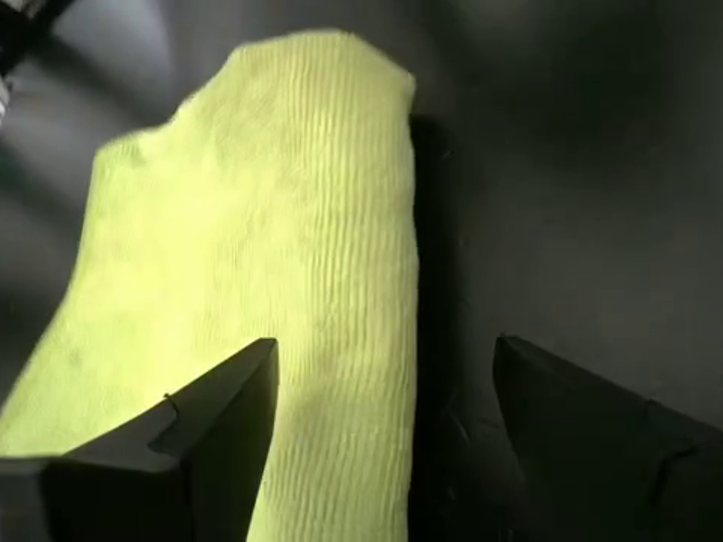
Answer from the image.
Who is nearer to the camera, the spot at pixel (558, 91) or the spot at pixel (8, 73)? the spot at pixel (558, 91)
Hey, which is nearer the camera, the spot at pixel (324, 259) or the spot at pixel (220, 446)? the spot at pixel (220, 446)
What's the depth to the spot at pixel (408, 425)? 11.1 centimetres
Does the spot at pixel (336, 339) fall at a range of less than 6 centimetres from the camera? no
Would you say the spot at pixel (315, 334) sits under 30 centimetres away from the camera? yes
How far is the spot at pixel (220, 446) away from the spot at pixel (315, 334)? 5.1 centimetres
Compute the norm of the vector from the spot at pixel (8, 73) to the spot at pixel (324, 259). 51.6 centimetres
